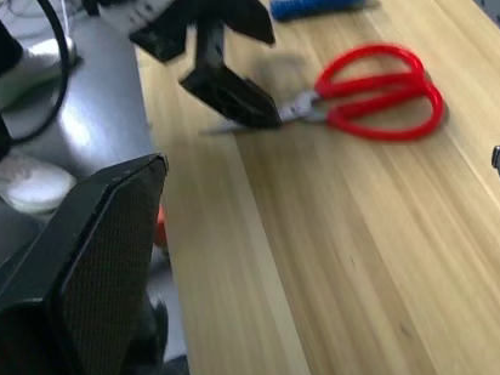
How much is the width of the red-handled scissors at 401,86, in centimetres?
8.9 centimetres.
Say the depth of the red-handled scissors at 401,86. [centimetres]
34.4 centimetres.
